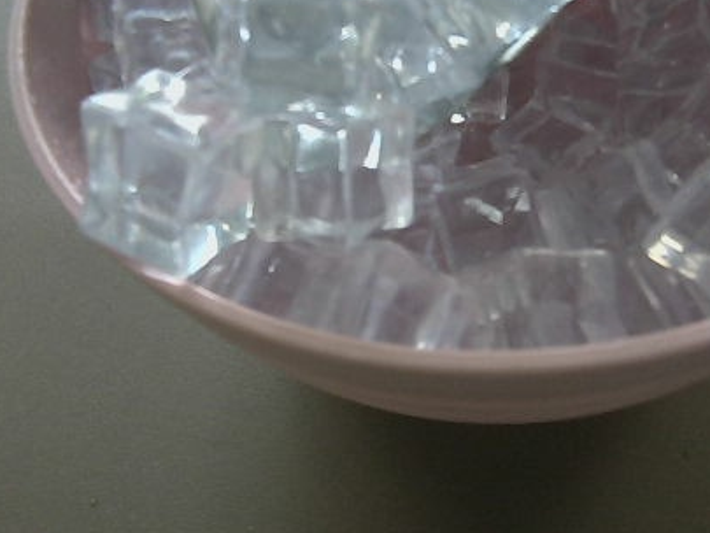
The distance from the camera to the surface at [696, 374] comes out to 5.2 in.
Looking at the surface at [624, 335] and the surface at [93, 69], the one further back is the surface at [93, 69].
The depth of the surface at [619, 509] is 7.6 in.
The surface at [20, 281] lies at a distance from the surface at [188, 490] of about 3.6 in.
